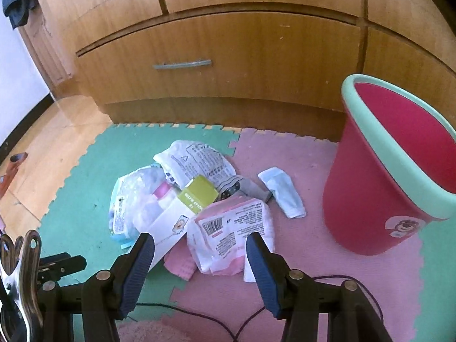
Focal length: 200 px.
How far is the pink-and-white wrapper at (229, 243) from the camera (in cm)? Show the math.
Actual size ≈ 13.1 cm
Opposite edges: (223, 275), (239, 196)
Apparent size = sqrt((239 - 223)^2 + (275 - 196)^2) = 81 px
Distance = focal length * actual size / apparent size = 200 * 13.1 / 81 = 32.3 cm
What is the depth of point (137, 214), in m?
0.358
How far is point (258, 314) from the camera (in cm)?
26.2
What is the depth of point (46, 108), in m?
1.457
